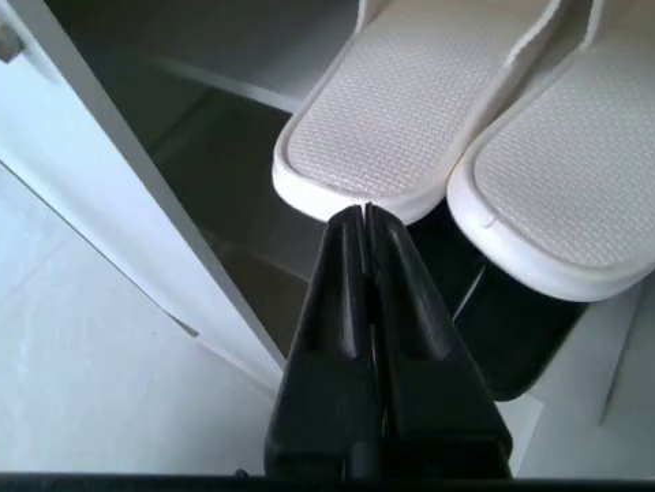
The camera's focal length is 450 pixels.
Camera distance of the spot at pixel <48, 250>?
98.9 cm

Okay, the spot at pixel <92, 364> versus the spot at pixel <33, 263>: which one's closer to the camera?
the spot at pixel <92, 364>

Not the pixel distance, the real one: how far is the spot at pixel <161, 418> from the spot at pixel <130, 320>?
21.1 cm

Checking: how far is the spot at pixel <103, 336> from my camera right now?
84.4 cm

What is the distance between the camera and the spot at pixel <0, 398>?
80.5 cm

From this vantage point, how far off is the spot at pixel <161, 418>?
74.4 cm

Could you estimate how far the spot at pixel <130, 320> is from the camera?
85.6 cm

